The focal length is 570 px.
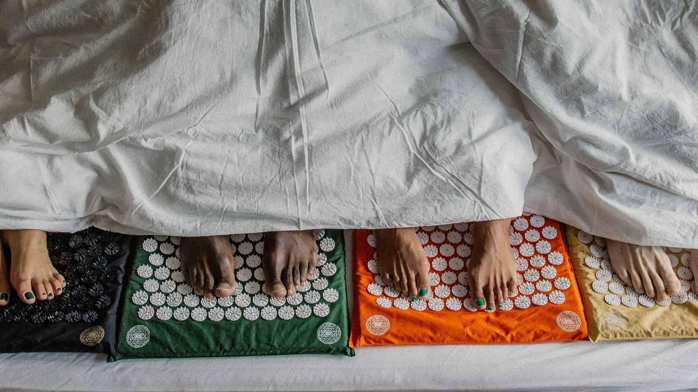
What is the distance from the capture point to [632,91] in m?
1.14

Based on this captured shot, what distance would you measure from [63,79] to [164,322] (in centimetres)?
56

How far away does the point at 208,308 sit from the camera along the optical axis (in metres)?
1.22

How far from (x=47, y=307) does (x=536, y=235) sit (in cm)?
108

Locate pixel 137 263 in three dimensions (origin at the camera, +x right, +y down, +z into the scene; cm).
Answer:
(-47, 15, 125)

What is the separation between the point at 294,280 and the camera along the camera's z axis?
48.5 inches

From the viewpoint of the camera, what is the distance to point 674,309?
1.22m

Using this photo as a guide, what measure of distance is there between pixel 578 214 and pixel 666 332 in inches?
11.8

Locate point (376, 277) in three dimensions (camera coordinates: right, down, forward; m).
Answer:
(0.06, 0.18, 1.26)

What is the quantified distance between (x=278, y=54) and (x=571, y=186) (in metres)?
0.71

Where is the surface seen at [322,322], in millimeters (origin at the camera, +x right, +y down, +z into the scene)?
(-55, 268, 1201)

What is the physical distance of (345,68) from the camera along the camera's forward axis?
3.89ft

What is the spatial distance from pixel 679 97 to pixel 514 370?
25.5 inches

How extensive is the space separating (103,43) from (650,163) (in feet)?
3.81

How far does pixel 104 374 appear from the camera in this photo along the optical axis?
3.82ft

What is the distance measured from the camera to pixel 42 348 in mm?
1173

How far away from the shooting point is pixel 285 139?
47.3 inches

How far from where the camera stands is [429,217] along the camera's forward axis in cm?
121
